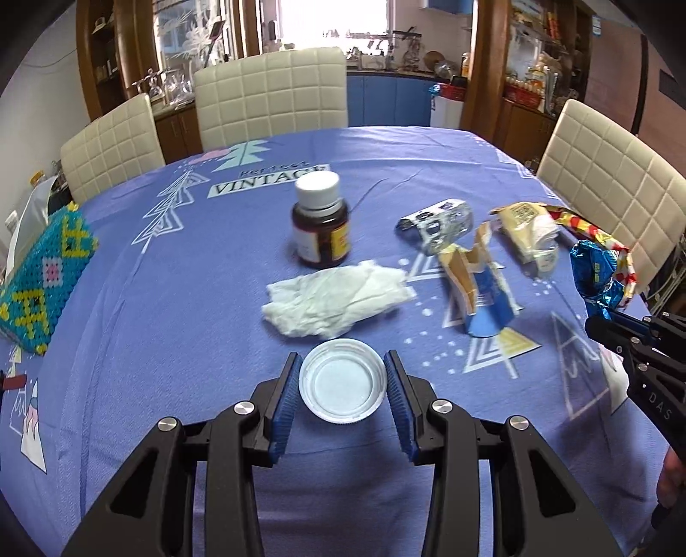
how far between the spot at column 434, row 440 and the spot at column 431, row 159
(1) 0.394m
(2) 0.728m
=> (1) 0.394m
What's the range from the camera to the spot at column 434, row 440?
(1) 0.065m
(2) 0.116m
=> (1) 0.065m
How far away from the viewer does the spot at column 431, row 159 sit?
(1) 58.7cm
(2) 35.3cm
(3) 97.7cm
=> (2) 35.3cm
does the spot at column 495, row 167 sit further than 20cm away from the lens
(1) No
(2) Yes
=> (2) Yes
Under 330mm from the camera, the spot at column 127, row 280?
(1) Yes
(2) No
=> (1) Yes
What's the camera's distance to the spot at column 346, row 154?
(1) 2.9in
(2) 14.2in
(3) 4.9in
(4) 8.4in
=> (2) 14.2in
